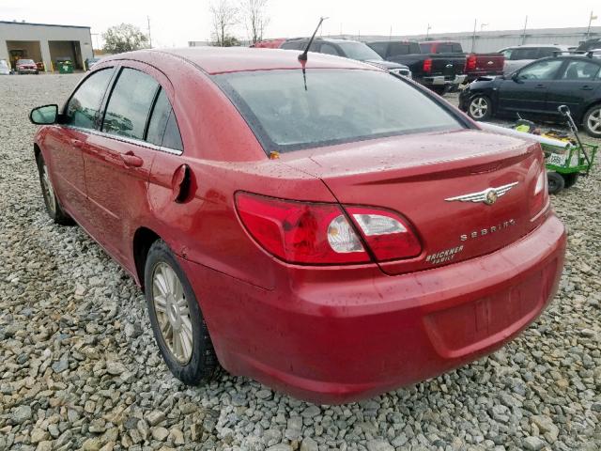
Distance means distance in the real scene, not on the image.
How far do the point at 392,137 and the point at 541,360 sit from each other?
4.95 ft

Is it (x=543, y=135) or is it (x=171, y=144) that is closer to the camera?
(x=171, y=144)

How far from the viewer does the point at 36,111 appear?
149 inches

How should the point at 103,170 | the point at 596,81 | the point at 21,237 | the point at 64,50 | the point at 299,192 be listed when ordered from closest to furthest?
the point at 299,192 → the point at 103,170 → the point at 21,237 → the point at 596,81 → the point at 64,50

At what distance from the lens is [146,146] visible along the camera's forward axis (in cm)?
243

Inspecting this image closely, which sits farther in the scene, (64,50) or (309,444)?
(64,50)

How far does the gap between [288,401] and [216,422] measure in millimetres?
343

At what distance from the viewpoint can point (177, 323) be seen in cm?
235

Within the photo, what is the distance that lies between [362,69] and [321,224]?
1.54m

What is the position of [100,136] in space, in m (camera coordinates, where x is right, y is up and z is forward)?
(-1.21, 0.54, 2.97)

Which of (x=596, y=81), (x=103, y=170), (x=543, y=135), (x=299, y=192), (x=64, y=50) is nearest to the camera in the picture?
(x=299, y=192)

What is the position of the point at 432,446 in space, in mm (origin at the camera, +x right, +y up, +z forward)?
(553, -927, 2061)

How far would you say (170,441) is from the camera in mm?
2096

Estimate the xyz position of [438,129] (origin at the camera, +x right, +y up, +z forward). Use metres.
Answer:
(0.68, 0.47, 2.42)

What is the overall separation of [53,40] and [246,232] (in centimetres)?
7003

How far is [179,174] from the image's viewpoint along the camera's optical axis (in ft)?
6.80

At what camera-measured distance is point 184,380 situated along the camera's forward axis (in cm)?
236

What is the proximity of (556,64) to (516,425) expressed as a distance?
9812 millimetres

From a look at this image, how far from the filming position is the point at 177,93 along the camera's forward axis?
7.45ft

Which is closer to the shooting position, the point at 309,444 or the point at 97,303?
the point at 309,444

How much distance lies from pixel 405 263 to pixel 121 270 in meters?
2.68

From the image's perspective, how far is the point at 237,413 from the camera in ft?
7.28

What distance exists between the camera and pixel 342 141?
211 cm
